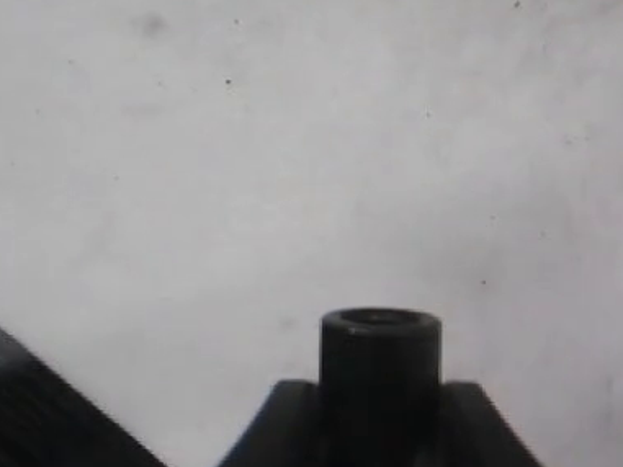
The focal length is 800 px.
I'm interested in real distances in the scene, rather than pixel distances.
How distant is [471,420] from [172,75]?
0.23m

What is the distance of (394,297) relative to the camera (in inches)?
11.73

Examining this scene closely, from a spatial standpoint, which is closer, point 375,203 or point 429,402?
point 429,402

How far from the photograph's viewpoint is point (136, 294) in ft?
1.00

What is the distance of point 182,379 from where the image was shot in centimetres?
30.6

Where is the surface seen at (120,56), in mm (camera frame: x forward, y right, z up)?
(300, -69, 65)

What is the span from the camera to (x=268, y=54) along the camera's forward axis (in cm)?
29.6

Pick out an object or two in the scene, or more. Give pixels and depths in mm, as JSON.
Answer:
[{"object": "short black cylindrical sleeve", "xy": [381, 353], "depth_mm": 109}]

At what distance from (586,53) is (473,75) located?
42 mm

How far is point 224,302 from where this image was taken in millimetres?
303

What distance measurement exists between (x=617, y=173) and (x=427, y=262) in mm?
78

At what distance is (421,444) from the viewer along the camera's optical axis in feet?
0.36

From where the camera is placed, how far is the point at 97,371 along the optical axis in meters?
0.31

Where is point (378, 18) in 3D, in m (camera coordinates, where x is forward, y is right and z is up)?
(0.293, 0.025, 0.079)

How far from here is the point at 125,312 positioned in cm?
30.6

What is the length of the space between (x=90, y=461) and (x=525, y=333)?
168mm

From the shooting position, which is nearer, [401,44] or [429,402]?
[429,402]
